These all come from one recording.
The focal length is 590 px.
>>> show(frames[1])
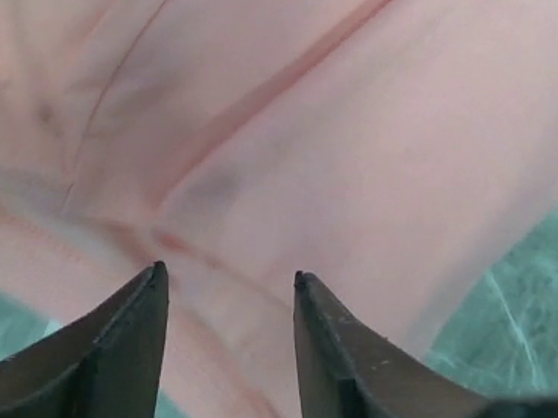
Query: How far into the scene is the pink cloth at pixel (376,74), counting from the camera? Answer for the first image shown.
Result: Around 8.3 inches
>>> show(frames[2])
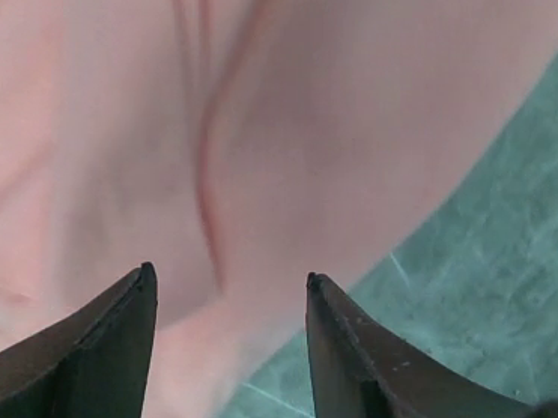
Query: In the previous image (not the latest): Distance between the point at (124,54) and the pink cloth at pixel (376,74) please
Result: Around 3.5 inches
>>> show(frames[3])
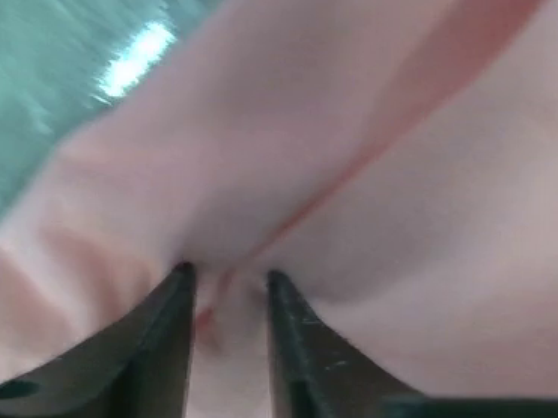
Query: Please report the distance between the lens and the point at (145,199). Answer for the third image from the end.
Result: Around 8.0 inches
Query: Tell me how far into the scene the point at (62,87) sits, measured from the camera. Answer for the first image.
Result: Around 7.4 inches
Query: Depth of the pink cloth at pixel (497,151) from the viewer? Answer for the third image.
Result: Around 5.3 inches
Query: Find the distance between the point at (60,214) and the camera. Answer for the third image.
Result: Around 5.3 inches
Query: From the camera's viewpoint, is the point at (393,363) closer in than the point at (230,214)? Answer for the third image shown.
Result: No
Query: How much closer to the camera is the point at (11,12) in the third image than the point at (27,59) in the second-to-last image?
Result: 2.2 inches
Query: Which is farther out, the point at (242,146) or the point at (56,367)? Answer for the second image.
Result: The point at (242,146)
